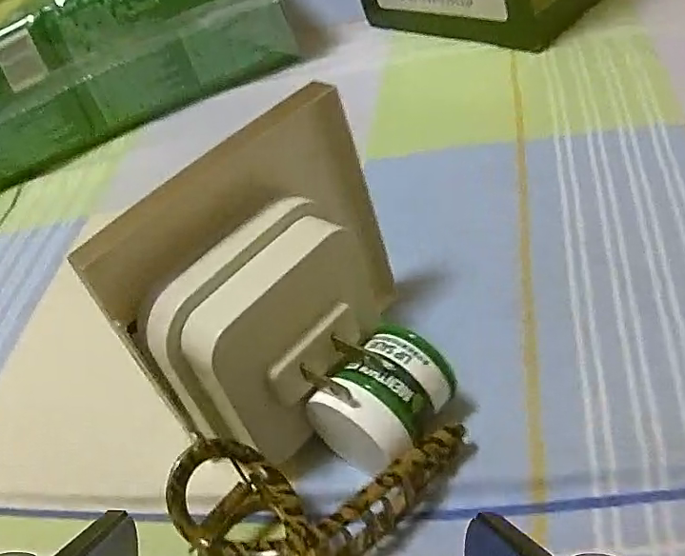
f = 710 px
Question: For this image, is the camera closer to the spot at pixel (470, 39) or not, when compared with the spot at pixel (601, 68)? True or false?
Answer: False

